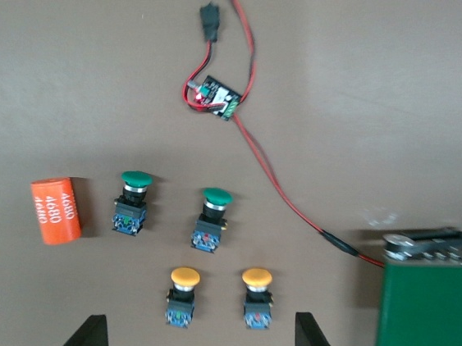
fingertip approach offset of the small circuit board at (212, 92) (inches) ... 9.2
horizontal and vertical fingertip correction for the green-capped button at (219, 197) (inches; positive means right and down) ... 0.2, -1.8
vertical fingertip jog to the small circuit board at (212, 92) in wrist frame (inches; use signs: + is down) ... -6.8
